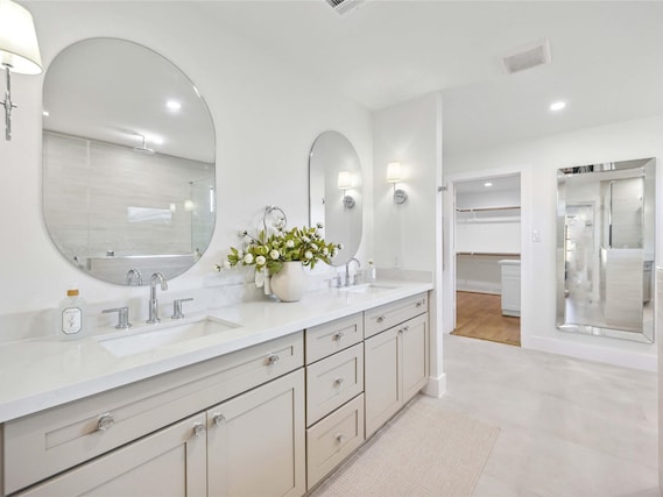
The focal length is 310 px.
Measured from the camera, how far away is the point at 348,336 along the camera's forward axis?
5.52 feet

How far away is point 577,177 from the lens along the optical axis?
10.5ft

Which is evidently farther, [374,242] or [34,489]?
[374,242]

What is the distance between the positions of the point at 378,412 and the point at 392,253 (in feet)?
4.31

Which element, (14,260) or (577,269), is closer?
(14,260)

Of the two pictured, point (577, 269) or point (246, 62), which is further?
point (577, 269)

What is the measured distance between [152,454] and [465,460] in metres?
1.61

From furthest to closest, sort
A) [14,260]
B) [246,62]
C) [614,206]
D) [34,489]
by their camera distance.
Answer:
[614,206]
[246,62]
[14,260]
[34,489]

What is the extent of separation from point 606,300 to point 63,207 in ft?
14.2

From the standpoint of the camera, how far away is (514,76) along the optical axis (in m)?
2.22

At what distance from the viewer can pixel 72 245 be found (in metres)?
1.27

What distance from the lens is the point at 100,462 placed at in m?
0.86

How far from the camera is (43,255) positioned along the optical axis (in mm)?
1207

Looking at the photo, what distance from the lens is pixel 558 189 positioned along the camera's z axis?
3.27m

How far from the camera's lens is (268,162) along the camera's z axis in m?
1.98

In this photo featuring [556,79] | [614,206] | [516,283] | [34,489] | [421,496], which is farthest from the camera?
[516,283]

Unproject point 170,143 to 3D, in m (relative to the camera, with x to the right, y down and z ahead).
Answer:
(-0.79, -0.52, 1.56)

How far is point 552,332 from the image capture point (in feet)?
11.0

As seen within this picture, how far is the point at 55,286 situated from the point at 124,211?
15.3 inches

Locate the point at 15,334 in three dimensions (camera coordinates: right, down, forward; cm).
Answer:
(-112, 31, 114)

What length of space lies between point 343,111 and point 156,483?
2.51 m

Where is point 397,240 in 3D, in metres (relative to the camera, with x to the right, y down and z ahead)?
(0.59, -0.07, 2.72)

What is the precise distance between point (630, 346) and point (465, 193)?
4683 mm
